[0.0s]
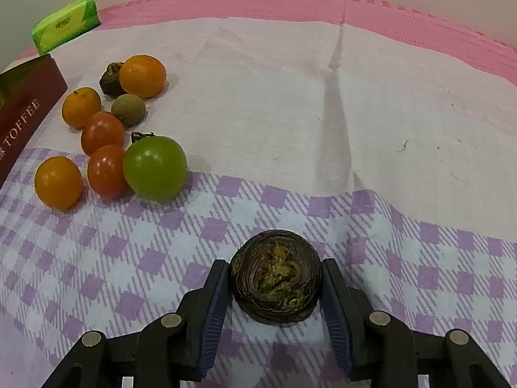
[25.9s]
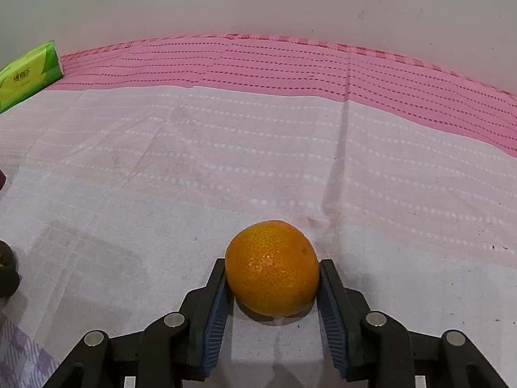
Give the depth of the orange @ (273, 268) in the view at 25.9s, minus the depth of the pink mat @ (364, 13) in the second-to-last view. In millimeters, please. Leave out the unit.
-210
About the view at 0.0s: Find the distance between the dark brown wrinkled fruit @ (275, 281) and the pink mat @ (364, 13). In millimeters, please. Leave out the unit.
372
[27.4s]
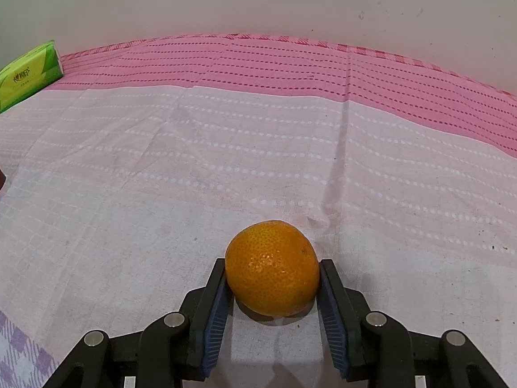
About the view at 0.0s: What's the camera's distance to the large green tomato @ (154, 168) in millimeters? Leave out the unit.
127
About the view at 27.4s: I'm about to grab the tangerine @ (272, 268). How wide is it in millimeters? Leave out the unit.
36
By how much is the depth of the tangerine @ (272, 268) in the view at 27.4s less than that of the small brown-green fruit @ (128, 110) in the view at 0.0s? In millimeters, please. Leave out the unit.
78
